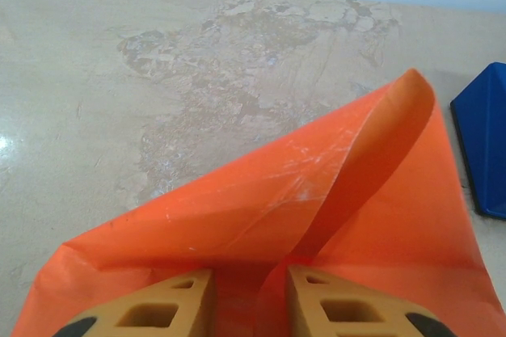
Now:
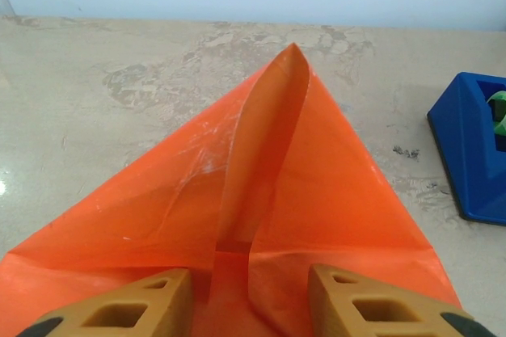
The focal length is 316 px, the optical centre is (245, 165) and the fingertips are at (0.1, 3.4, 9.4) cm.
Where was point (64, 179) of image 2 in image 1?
[80, 151]
